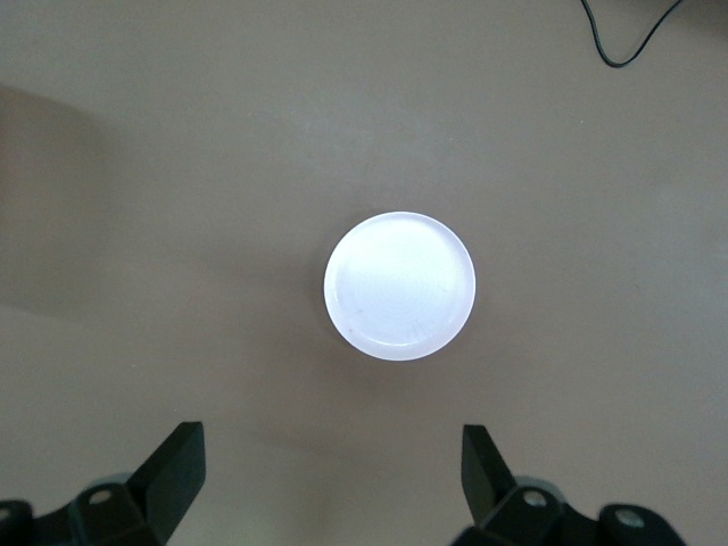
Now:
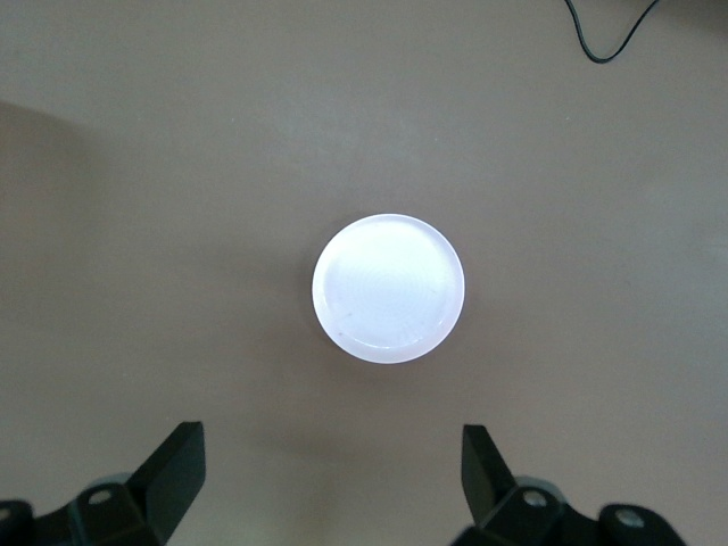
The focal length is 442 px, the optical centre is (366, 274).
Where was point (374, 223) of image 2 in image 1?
[387, 221]
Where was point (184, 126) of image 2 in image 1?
[201, 120]
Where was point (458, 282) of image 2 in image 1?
[469, 281]
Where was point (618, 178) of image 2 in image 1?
[630, 182]
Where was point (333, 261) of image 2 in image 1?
[346, 257]
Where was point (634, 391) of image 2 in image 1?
[640, 395]
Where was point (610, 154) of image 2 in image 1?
[623, 158]
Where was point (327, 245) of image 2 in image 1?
[339, 241]
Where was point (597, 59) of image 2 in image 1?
[613, 64]
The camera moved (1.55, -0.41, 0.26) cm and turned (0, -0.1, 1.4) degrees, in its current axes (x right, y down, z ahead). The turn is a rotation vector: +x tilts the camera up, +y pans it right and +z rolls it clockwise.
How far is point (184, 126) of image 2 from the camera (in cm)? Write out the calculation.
Same point in image 1: (201, 120)
Lens distortion: small
Corrected for the turn = (201, 120) rotated by (0, 0.1, -1.4) degrees = (198, 124)
Parallax in x = 198 − 184 = 14 px
Pixels from centre = 198 − 366 = -168 px
Depth = (focal length × move right − pixels from centre × move ahead) ÷ parallax = (442 × 1.55 − (-168) × 0.26) ÷ 14 = (685.1 − (-43.68)) ÷ 14 = 728.78 ÷ 14 = 52.1 cm
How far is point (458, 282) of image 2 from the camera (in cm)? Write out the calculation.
Same point in image 1: (469, 281)
Lens distortion: small
Corrected for the turn = (469, 281) rotated by (0, 0.1, -1.4) degrees = (470, 278)
Parallax in x = 470 − 458 = 12 px
Pixels from centre = 470 − 366 = 104 px
Depth = (focal length × move right − pixels from centre × move ahead) ÷ parallax = (442 × 1.55 − 104 × 0.26) ÷ 12 = (685.1 − 27.04) ÷ 12 = 658.06 ÷ 12 = 54.8 cm
